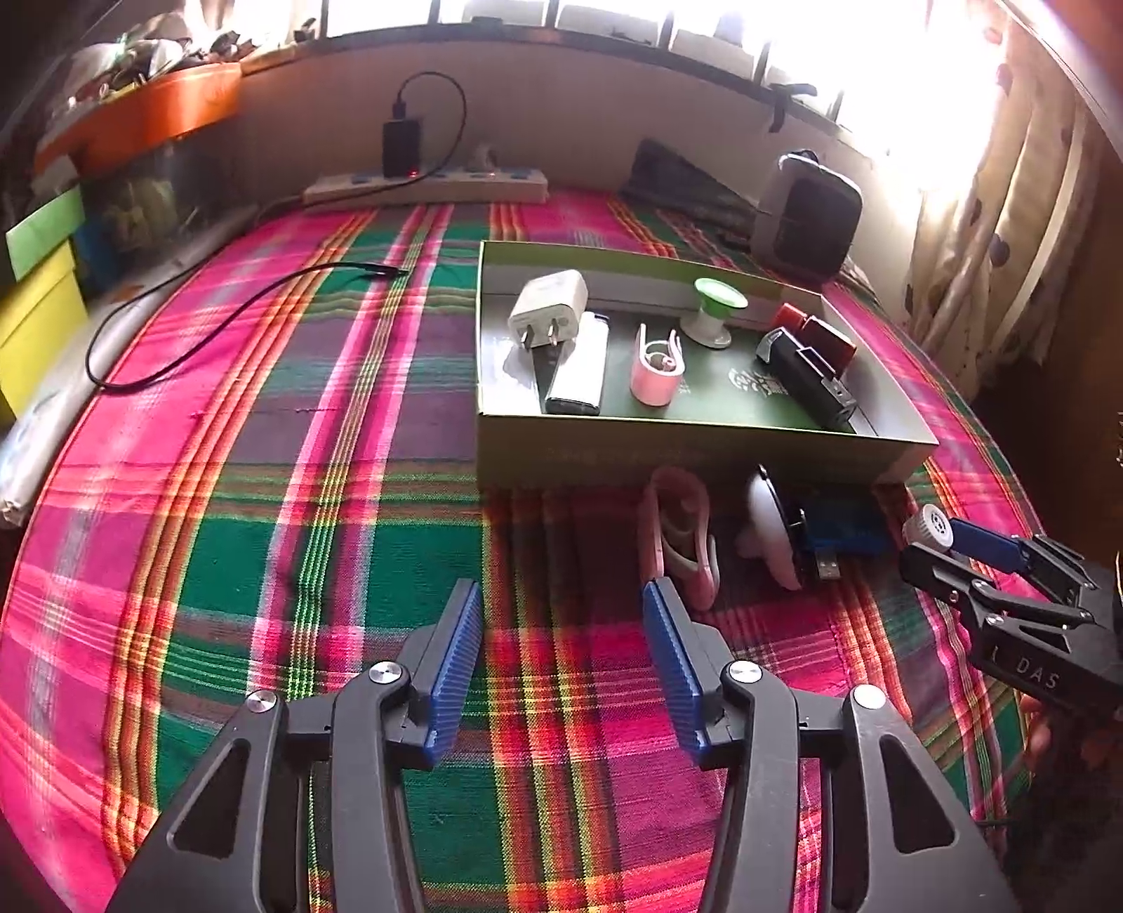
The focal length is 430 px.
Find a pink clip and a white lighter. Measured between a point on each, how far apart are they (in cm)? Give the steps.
Pink clip: pixel (675, 537), depth ≈ 13.8 cm
White lighter: pixel (578, 362), depth ≈ 19.1 cm
Gap in the image plane ≈ 7.8 cm
Depth gap = 19.1 − 13.8 = 5.3 cm
Straight-line distance = √(gap in the image plane² + depth gap²) = √(7.8² + 5.3²) = 9.4 cm
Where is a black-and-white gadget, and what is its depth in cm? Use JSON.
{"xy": [768, 537], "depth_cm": 12.8}
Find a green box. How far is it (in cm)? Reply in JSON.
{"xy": [702, 453], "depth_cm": 14.9}
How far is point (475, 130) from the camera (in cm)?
39.0
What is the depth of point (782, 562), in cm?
12.6
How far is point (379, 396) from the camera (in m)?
0.177
